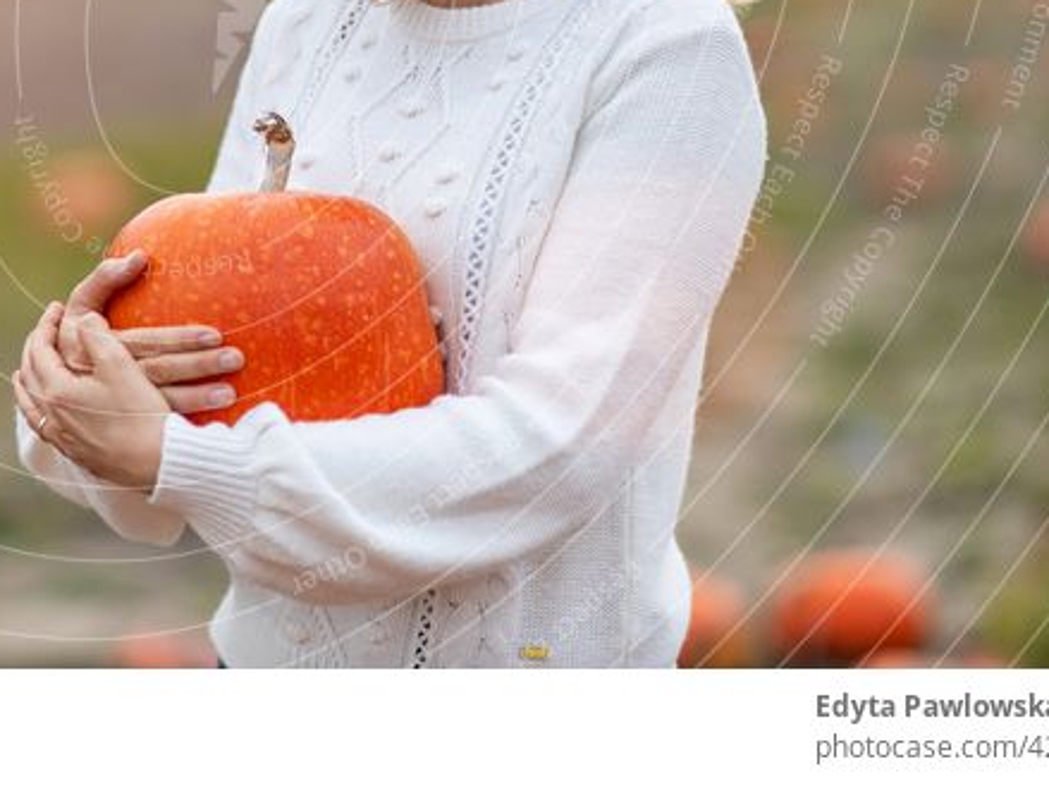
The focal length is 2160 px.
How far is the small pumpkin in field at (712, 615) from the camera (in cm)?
346.7
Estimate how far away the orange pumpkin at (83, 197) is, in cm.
554.1
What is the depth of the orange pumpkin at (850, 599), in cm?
351.0
